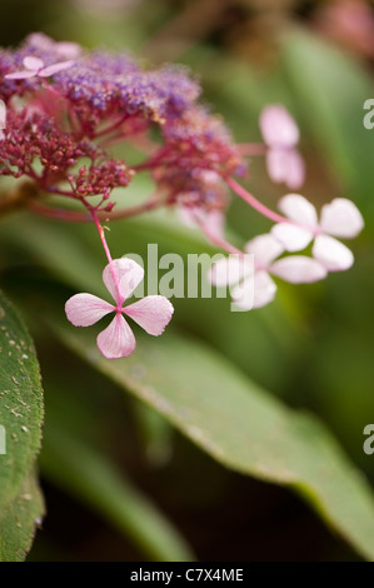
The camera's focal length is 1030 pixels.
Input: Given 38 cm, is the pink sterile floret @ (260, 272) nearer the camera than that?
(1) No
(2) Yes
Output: 2
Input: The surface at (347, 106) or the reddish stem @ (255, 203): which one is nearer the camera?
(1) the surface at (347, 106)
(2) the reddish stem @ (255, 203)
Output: 2
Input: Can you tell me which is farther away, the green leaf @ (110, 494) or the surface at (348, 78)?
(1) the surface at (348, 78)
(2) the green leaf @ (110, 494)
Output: 1
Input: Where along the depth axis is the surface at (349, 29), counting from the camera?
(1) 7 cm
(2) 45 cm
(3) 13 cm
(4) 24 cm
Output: 2
